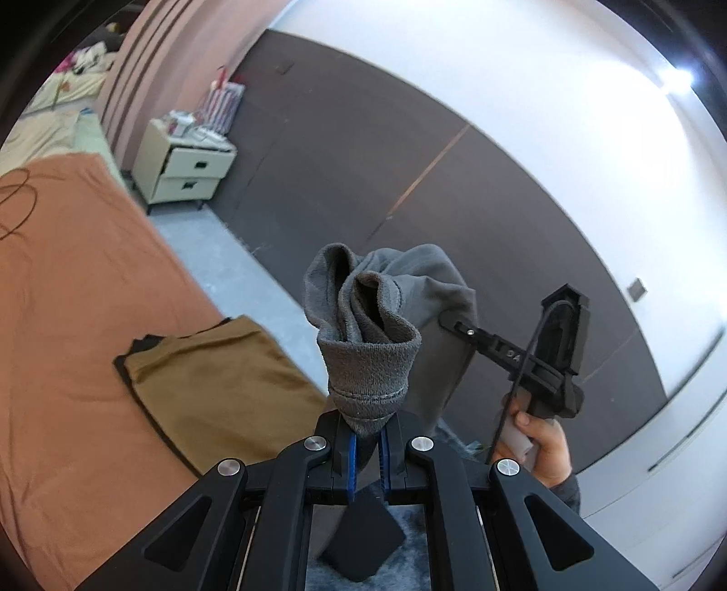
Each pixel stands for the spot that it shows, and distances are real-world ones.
How far from the point at (275, 284) is the point at (492, 399)? Round it.
Looks like 4 feet.
How far from the point at (423, 448) is the point at (272, 241)? Round it.
Looks like 4 feet.
How far from the point at (255, 208) is the point at (518, 413)? Round it.
Looks like 4 feet.
